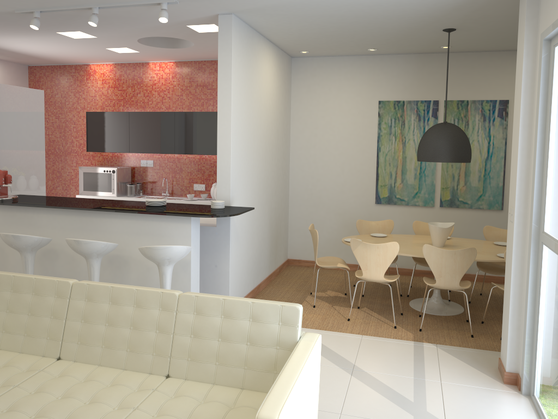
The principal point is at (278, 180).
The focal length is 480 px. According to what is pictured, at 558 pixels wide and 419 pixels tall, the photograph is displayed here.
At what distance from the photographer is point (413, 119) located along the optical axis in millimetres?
6875

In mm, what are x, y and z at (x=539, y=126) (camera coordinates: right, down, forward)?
(1897, -398, 3517)

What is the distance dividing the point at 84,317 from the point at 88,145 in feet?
17.7

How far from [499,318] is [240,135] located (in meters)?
3.51

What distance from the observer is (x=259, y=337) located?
2826 mm

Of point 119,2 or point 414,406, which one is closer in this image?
point 414,406

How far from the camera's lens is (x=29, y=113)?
20.1ft

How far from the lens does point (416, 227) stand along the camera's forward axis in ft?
20.9

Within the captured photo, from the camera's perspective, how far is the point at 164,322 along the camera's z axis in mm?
2996

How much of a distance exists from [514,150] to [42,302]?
3.67 meters

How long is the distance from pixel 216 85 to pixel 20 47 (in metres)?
2.84

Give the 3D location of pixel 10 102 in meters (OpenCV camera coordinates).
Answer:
(-3.24, -0.95, 5.81)

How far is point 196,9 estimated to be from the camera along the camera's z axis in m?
4.80

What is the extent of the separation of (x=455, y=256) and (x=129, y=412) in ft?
11.1

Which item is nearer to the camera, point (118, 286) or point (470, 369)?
point (118, 286)

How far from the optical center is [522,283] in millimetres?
3764

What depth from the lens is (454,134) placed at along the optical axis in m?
5.31

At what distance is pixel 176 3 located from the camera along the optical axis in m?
4.57

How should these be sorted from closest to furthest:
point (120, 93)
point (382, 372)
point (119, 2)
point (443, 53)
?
point (382, 372)
point (119, 2)
point (443, 53)
point (120, 93)

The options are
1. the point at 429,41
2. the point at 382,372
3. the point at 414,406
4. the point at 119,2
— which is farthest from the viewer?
the point at 429,41

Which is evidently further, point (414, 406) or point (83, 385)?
point (414, 406)

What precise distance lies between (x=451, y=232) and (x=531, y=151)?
2.71 meters

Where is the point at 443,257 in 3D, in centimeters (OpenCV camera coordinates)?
(163, 76, 479)
